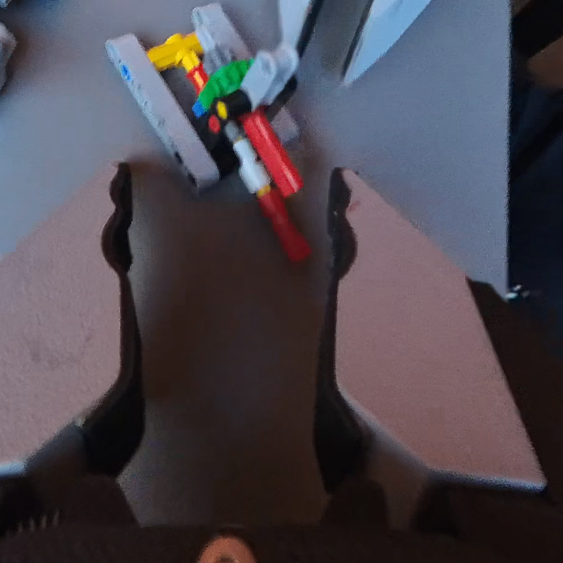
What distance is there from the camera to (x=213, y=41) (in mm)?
153

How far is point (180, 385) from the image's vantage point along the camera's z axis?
0.147 metres

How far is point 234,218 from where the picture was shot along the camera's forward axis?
16.1 cm

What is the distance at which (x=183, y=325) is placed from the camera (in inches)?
5.90

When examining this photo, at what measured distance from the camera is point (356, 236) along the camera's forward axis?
0.104m

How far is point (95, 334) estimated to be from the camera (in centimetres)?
8.0

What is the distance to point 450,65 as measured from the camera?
0.682ft

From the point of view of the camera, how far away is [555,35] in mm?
460
